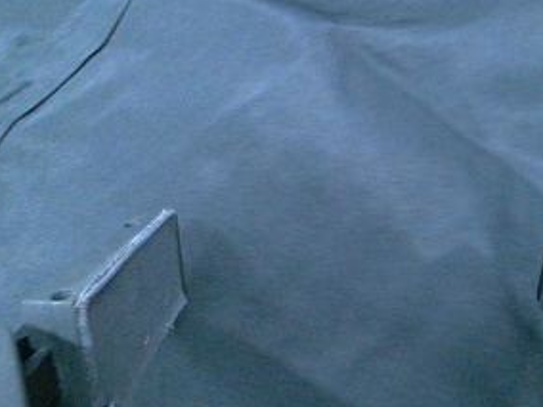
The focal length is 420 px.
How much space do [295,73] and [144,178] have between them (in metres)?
0.071

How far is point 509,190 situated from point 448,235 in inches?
1.03

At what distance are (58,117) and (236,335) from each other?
11.3 centimetres

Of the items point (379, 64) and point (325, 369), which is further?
point (379, 64)

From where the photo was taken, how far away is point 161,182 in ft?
0.499

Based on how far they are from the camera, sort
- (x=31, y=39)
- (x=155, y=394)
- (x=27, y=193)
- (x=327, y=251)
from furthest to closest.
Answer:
(x=31, y=39)
(x=27, y=193)
(x=327, y=251)
(x=155, y=394)

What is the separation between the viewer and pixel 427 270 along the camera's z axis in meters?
0.127

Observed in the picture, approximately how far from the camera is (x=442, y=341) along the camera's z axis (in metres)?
0.116

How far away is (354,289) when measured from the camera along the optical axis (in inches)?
4.96

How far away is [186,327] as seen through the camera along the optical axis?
0.113 m

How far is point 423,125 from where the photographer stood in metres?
0.147

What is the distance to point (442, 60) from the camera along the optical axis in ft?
0.516

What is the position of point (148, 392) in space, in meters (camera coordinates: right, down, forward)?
(-0.030, 0.047, 0.107)

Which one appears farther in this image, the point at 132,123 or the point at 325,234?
the point at 132,123

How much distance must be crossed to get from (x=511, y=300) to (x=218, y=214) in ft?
0.310

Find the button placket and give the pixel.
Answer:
(33,75)

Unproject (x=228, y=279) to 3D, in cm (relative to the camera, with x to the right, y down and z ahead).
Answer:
(-1.2, 2.3, 12.6)

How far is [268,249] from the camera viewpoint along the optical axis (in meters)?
0.136
